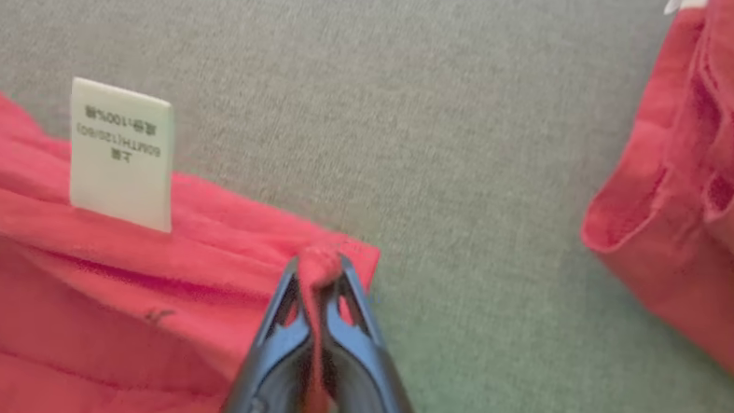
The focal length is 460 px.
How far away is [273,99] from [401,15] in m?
0.093

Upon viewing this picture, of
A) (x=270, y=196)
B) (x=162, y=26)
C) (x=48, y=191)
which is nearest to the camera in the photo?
(x=48, y=191)

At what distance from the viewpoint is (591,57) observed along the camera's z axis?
25.7cm

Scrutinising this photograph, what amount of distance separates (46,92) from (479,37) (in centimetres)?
23.2

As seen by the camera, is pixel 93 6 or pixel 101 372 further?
pixel 93 6

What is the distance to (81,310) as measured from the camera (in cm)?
16.1

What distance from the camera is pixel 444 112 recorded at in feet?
0.760

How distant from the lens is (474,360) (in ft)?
0.565

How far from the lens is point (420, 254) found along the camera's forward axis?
0.191 meters

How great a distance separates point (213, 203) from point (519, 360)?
0.425 feet

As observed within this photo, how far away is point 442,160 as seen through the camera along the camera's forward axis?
21.5 centimetres

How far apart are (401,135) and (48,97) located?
181 mm

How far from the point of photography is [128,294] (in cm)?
14.6

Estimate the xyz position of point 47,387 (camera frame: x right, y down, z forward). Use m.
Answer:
(-0.118, 0.067, 0.154)

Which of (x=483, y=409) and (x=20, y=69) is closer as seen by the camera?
(x=483, y=409)

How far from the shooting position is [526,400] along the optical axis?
0.549 ft

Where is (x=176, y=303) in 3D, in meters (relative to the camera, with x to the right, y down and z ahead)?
(-0.063, 0.032, 0.146)

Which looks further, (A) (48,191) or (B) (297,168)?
(B) (297,168)

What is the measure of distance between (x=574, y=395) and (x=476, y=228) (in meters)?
0.071

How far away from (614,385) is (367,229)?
4.19 inches

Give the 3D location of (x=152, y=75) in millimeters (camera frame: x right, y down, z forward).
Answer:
(-112, -69, 233)

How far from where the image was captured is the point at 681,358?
0.585 feet

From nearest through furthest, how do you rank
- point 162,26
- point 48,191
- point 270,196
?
point 48,191
point 270,196
point 162,26
